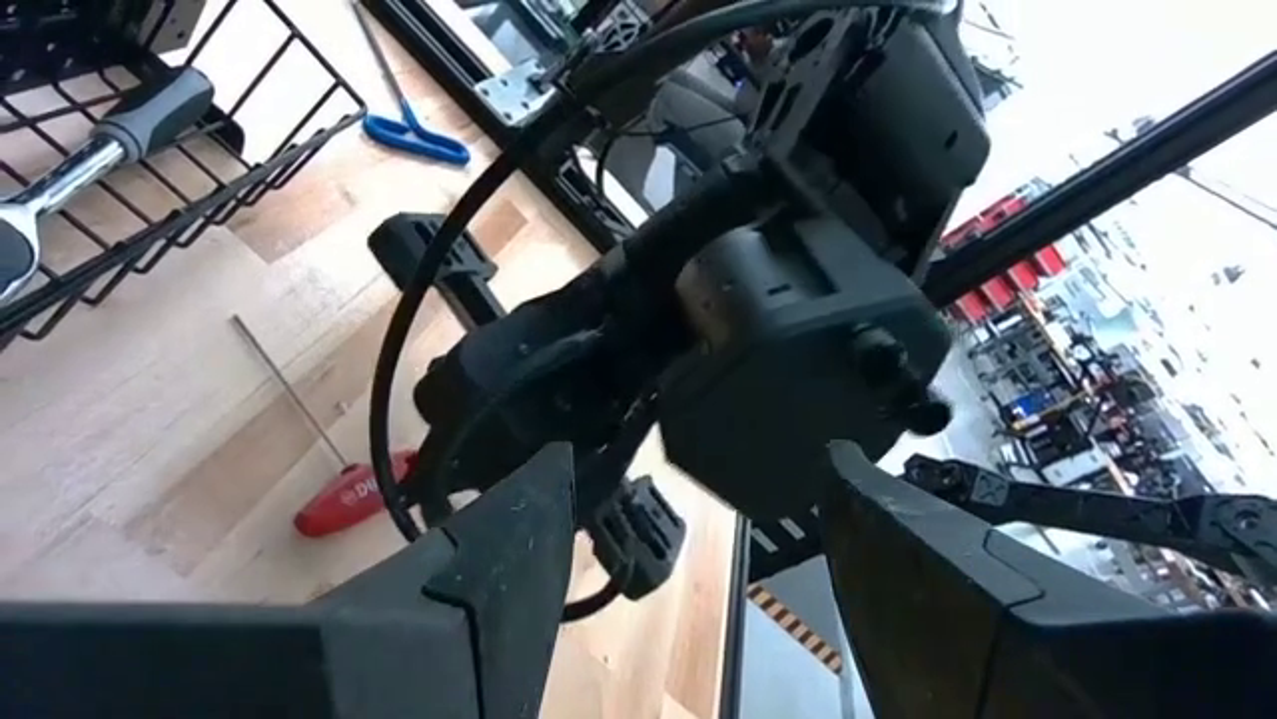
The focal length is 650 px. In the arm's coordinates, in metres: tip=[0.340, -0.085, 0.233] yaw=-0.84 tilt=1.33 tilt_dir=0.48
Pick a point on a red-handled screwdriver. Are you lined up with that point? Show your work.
Red-handled screwdriver: at (360, 496)
Where the gripper would land if lowered vertically: below the image
Error right in the image ≈ 0.014 m
Error up in the image ≈ 0.128 m
Image right, in the arm's axes = (cos(yaw), sin(yaw)) = (cos(-0.84), sin(-0.84)) = (0.667, -0.745)
Image up, in the arm's axes = (-sin(yaw), cos(yaw)) = (0.745, 0.667)
Move = error right × image right + error up × image up = 0.014 × (0.667, -0.745) + 0.128 × (0.745, 0.667) = (0.105, 0.075) m
Target = tip + move = (0.340, -0.085) + (0.105, 0.075) = (0.445, -0.010) m
Length of the move = √(0.105² + 0.075²) = 0.129 m
Lined up (within 0.02 m)? 0.129 ≥ 0.02, so no
